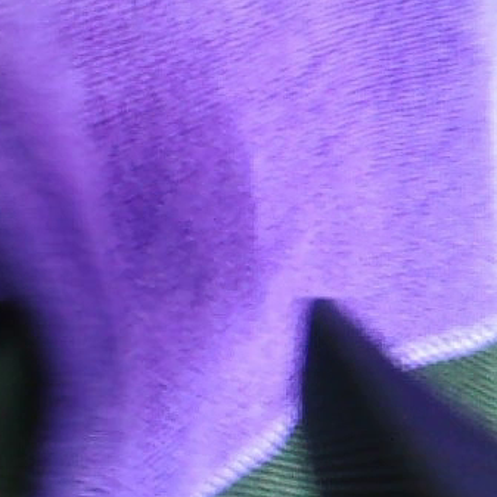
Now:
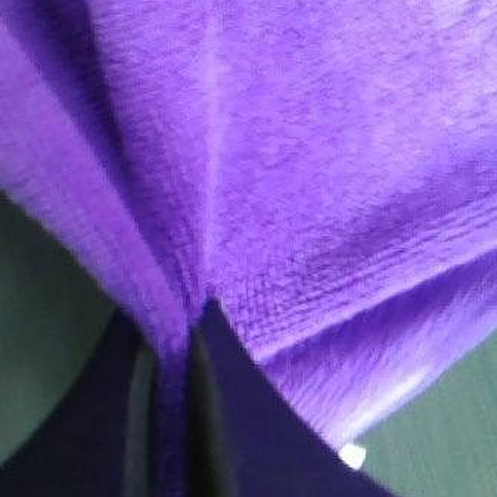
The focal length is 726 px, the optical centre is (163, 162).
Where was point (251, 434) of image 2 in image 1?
on the gripper
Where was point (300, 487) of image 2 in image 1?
on the gripper
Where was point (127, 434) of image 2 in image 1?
on the gripper
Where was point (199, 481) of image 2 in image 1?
on the gripper
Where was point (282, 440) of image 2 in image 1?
on the gripper
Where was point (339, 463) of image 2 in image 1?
on the gripper
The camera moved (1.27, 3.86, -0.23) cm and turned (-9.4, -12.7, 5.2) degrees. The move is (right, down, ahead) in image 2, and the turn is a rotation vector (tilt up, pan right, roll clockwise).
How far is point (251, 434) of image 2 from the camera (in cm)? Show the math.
Match in image 1: it moves with the camera, so can't triangulate
Depth by eye ~ 7.8 cm
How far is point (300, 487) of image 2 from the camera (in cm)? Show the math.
Match in image 1: it moves with the camera, so can't triangulate
Depth by eye ~ 6.8 cm
